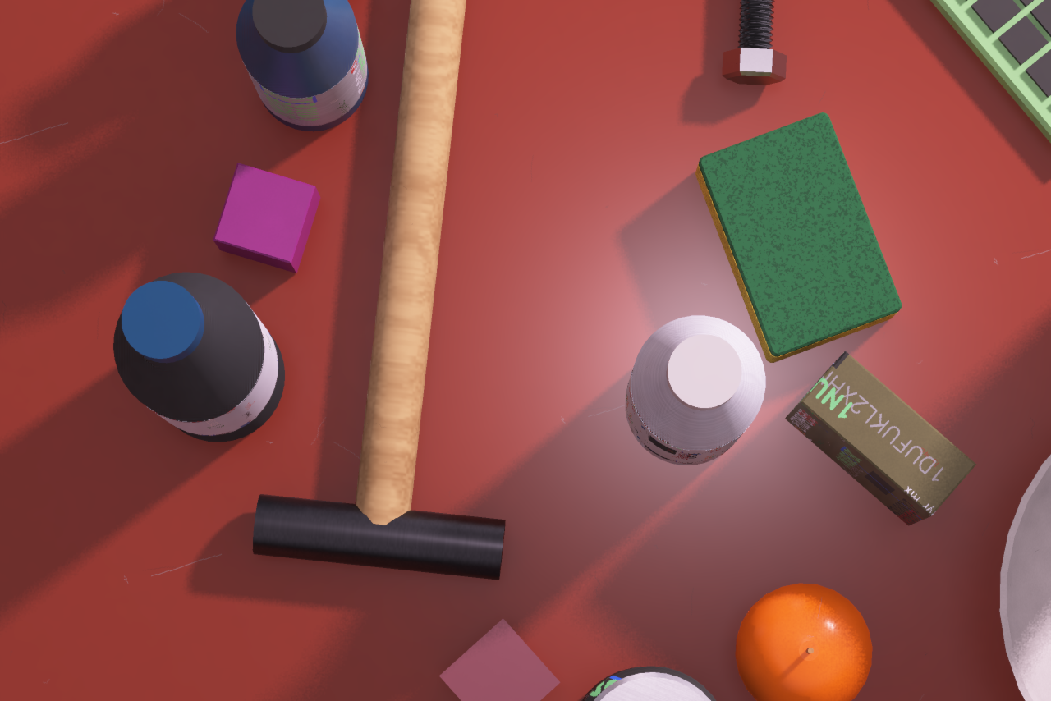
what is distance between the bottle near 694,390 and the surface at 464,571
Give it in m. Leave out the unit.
0.18
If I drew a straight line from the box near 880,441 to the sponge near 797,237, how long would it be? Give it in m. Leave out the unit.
0.11
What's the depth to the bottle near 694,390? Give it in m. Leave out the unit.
1.32
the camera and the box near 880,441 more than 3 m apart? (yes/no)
no
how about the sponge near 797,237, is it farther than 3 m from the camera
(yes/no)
no
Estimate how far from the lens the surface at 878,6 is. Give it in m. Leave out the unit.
1.49
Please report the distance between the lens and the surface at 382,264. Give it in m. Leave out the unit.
1.47
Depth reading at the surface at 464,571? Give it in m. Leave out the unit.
1.45
